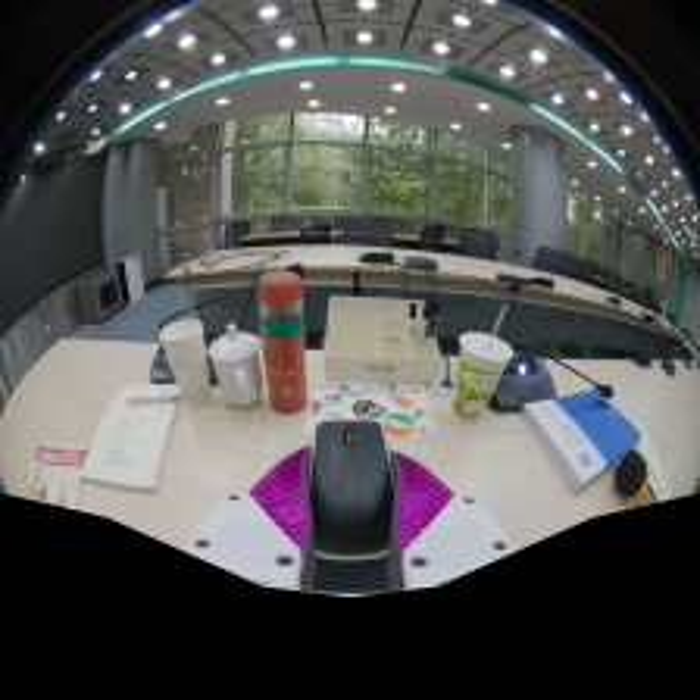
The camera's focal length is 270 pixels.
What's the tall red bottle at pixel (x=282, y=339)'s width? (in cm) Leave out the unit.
5.5
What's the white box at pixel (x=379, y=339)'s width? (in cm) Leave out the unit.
22.1
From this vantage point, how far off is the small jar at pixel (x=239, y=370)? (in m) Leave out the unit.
0.387
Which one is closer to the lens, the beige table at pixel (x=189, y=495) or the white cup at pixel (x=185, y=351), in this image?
beige table
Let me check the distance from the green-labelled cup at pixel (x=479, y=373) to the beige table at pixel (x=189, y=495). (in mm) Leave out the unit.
450
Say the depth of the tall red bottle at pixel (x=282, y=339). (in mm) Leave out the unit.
376
